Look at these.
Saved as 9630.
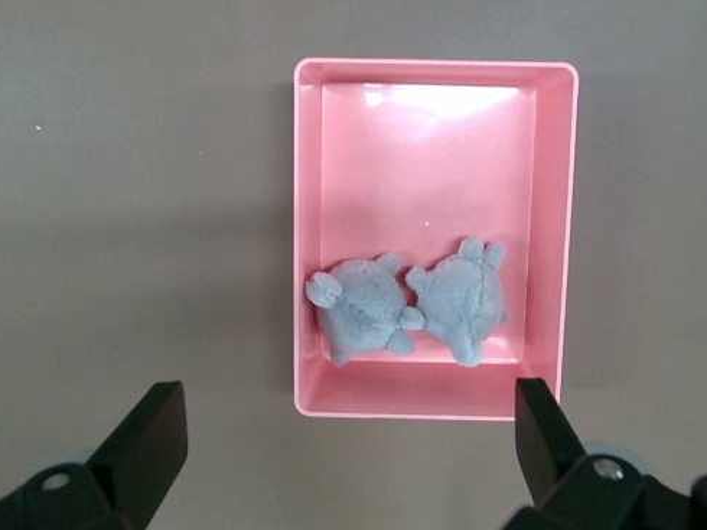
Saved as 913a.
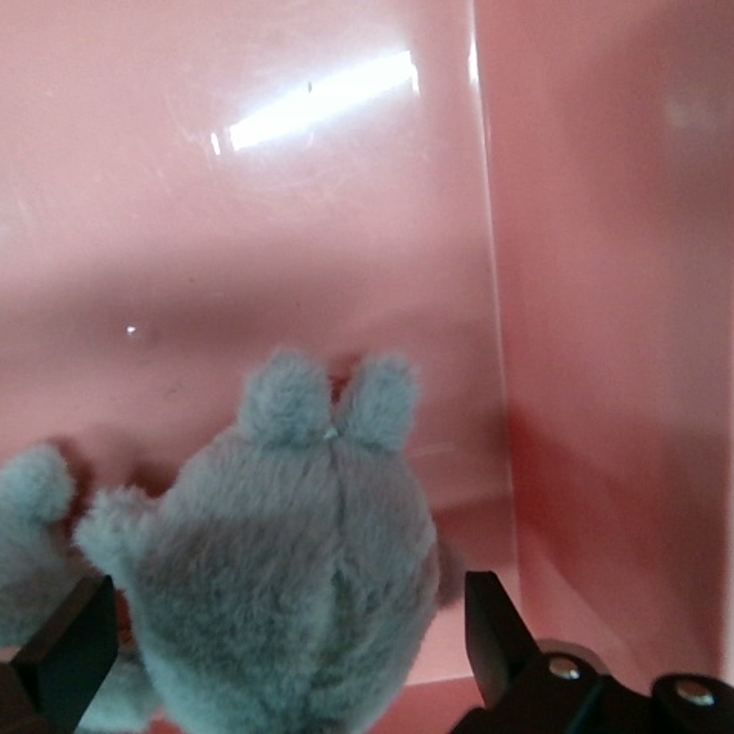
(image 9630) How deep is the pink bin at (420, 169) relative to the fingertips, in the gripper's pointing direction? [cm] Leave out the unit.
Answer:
42.0
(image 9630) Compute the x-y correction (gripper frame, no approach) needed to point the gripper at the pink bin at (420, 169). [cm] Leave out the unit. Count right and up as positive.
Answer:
[4.9, 2.8]
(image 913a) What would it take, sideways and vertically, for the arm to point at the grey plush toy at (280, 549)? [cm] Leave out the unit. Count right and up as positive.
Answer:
[-0.1, 2.1]
